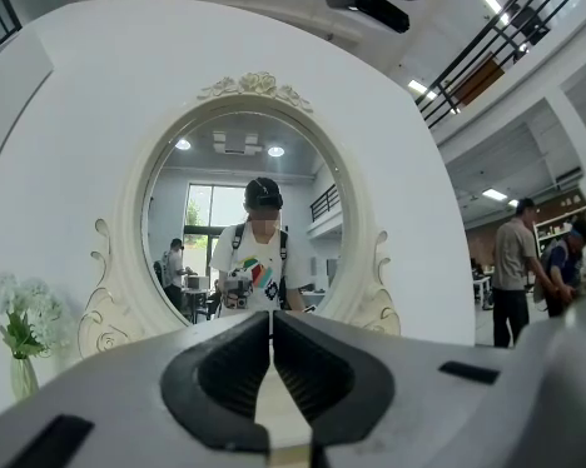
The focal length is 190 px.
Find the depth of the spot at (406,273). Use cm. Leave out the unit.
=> 46.0
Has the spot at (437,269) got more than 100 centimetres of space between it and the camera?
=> no
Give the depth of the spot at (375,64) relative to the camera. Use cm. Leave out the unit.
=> 325.2
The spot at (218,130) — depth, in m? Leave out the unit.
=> 0.412
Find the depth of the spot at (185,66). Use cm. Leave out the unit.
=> 39.3
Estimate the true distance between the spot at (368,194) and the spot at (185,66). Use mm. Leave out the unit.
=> 663
